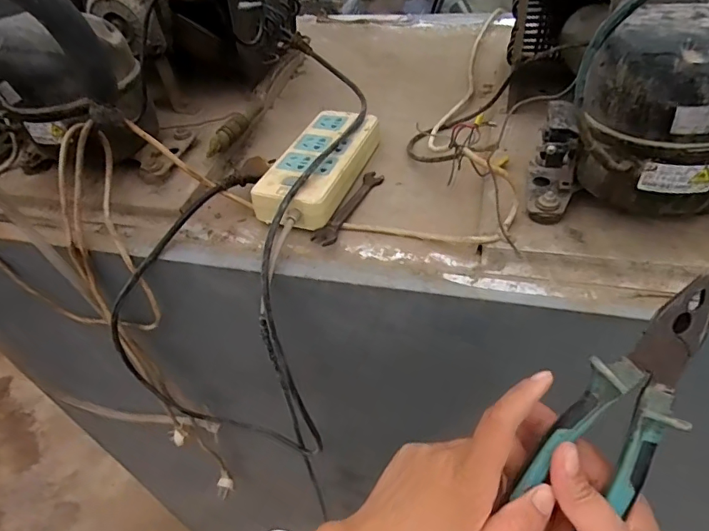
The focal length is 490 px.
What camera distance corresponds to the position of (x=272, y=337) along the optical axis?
0.47 meters

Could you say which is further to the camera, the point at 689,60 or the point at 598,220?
the point at 598,220

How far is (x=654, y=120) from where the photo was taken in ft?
1.13

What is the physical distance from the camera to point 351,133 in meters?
0.54

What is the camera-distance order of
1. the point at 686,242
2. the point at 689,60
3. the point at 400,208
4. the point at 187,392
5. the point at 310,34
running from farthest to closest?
1. the point at 310,34
2. the point at 187,392
3. the point at 400,208
4. the point at 686,242
5. the point at 689,60

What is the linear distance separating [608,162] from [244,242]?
0.33 metres

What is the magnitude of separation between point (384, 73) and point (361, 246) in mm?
369

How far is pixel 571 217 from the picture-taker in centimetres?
44.5

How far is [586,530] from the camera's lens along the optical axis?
0.27 metres

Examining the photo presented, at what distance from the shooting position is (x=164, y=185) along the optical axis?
21.63 inches

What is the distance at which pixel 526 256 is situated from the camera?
428 mm

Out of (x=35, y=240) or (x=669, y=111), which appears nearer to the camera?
(x=669, y=111)

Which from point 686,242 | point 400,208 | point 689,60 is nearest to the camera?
point 689,60

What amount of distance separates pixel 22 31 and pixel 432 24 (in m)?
0.60

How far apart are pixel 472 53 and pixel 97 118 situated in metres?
0.52

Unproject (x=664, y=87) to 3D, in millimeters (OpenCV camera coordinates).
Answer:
(207, -119, 327)

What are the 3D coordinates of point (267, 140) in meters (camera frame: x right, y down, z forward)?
(-0.115, -0.166, 0.654)

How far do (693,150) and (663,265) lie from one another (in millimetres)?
97

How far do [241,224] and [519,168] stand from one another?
29.6cm

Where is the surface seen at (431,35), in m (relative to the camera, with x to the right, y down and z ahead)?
(0.124, -0.370, 0.791)

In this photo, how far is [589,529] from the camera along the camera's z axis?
26.6 cm

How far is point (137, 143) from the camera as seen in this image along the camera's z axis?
0.57 meters

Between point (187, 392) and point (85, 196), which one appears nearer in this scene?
point (85, 196)
